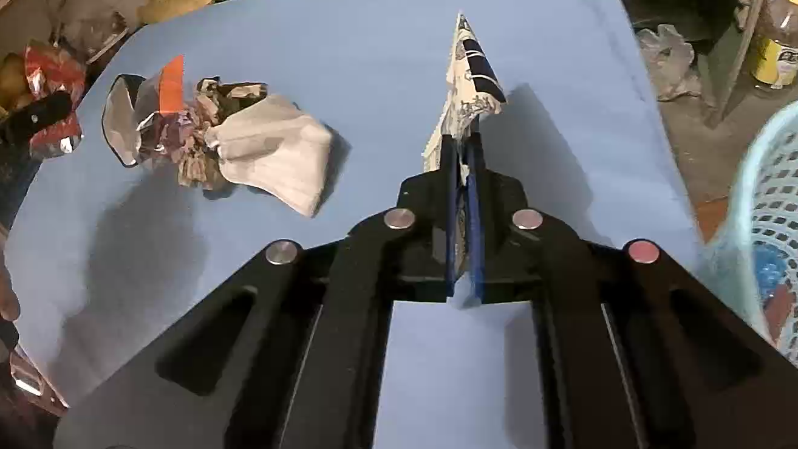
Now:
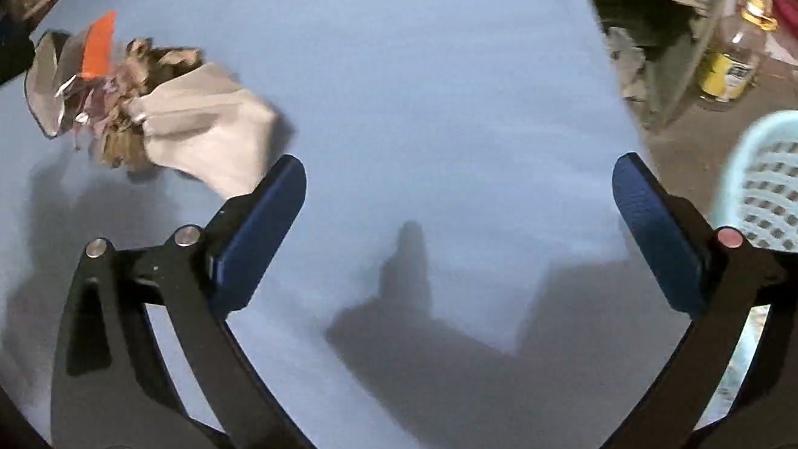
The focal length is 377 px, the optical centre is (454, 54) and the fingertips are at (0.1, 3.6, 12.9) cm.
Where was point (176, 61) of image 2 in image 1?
[242, 95]
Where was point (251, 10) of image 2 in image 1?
[305, 44]
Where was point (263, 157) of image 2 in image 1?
[323, 171]
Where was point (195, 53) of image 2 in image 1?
[259, 87]
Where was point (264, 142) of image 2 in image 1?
[323, 159]
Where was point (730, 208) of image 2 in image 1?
[742, 200]
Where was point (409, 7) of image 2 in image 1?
[449, 31]
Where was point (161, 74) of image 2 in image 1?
[230, 107]
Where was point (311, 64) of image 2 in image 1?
[363, 90]
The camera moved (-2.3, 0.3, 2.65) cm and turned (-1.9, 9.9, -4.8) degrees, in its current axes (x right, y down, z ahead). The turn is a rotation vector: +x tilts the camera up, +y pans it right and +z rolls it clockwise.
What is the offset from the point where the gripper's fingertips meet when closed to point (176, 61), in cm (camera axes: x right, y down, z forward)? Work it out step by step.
Same point in image 1: (242, 95)
Lens distortion: too large to triangulate
Estimated depth ≈ 20.3 cm
Right of the camera ≈ -18.8 cm
Down from the camera ≈ 0.5 cm
Offset = (right, down, depth) - fingertips = (-18.8, 0.5, 20.3) - (0.1, 3.6, 12.9) = (-18.9, -3.1, 7.4) cm
Between the fingers? no
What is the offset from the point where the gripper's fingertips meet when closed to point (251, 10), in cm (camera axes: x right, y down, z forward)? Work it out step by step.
Same point in image 1: (305, 44)
Lens distortion: too large to triangulate
Estimated depth ≈ 30.0 cm
Right of the camera ≈ -18.3 cm
Down from the camera ≈ -4.0 cm
Offset = (right, down, depth) - fingertips = (-18.3, -4.0, 30.0) - (0.1, 3.6, 12.9) = (-18.4, -7.6, 17.1) cm
Between the fingers? no
